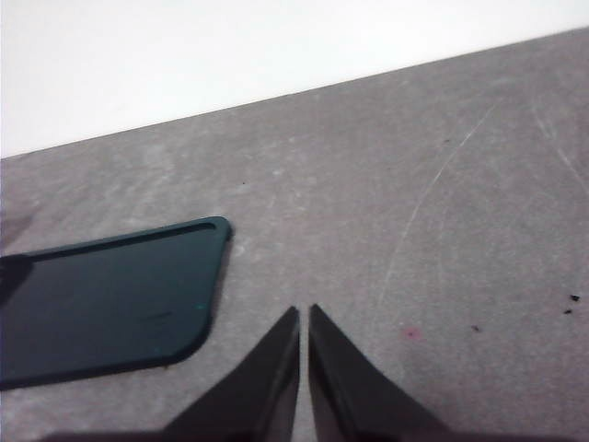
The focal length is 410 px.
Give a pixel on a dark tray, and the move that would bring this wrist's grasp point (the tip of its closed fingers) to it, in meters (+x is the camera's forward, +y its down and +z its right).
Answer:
[102,298], offset (0.218, 0.035, -0.164)

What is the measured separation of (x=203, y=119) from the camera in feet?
2.260

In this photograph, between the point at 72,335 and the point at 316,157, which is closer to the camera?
the point at 72,335

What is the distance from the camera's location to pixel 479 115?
472mm

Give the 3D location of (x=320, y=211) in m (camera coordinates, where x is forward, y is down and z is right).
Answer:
(0.383, -0.008, 0.017)

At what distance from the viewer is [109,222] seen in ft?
1.501

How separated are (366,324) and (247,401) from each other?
0.199 metres

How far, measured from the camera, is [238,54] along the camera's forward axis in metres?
0.663

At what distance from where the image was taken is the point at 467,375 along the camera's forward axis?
0.724 ft

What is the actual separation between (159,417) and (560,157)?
1.235 feet

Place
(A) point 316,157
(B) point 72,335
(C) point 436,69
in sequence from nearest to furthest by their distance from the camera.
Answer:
(B) point 72,335 < (A) point 316,157 < (C) point 436,69

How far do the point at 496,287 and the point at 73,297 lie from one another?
12.94 inches

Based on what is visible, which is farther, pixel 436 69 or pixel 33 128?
pixel 33 128

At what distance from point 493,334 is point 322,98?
19.00 inches

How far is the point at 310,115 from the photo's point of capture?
1.954 feet

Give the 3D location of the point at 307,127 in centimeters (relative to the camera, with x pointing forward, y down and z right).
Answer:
(56.1, -12.5, 0.8)

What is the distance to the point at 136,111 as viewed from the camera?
0.713 m

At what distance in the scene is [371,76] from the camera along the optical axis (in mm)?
675
